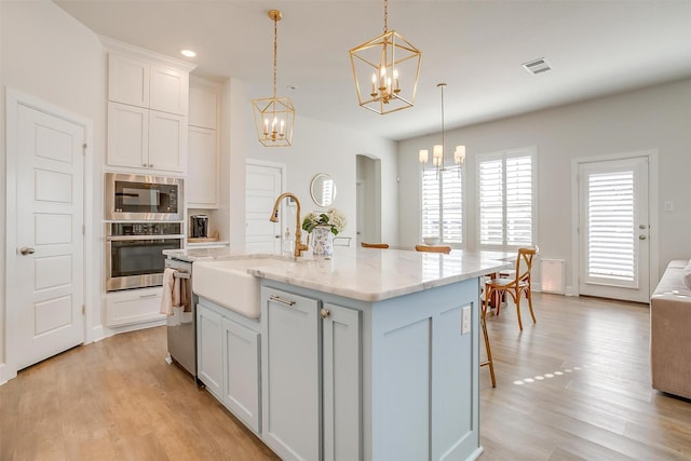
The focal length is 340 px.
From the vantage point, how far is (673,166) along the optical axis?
178 inches

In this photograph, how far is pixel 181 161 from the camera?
400 centimetres

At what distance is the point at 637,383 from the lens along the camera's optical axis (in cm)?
244

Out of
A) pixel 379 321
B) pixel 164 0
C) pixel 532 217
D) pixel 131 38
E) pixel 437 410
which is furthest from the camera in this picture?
pixel 532 217

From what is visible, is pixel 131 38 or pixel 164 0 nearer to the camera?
pixel 164 0

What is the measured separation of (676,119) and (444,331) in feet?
17.5

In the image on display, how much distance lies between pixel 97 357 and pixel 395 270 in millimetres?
2910

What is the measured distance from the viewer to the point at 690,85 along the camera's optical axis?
4.39 metres

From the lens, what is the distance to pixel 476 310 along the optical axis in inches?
67.4

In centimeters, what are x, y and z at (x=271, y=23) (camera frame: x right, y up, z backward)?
(-69, 193, -317)

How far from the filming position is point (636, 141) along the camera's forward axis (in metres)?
4.79

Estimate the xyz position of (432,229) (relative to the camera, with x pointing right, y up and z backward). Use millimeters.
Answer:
(1819, 23, -7117)

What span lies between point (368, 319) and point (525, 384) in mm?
1936

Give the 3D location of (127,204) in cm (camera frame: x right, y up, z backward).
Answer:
(-231, 28, -362)

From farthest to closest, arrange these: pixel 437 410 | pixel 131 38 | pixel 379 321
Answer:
pixel 131 38 > pixel 437 410 > pixel 379 321

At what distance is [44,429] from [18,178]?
1881mm

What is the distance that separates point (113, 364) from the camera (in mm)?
2826

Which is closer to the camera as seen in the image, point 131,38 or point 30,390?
point 30,390

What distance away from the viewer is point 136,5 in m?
2.93

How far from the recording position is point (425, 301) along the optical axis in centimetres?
138

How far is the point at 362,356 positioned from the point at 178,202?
3.51 meters

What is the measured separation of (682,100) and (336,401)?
5932 millimetres

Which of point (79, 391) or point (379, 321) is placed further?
point (79, 391)
